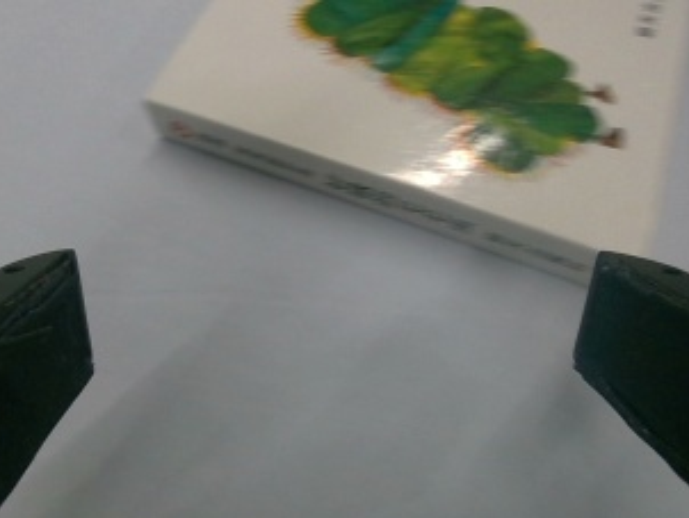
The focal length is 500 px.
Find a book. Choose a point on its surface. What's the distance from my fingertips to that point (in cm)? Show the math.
Where the fingertips would meet: pixel (345, 282), depth ≈ 11.2 cm
Book: pixel (457, 115), depth ≈ 12.8 cm
Forward = object depth - fingertip depth = 12.8 - 11.2 = 1.6 cm
Right of the fingertips ≈ 3.1 cm
Down from the fingertips ≈ -4.3 cm
Distance = sqrt(forward^2 + right^2 + down^2) = sqrt(1.6^2 + 3.1^2 + (-4.3)^2) = 5.5 cm
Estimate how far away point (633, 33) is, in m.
0.14
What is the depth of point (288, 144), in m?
0.13
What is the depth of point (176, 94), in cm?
13.5
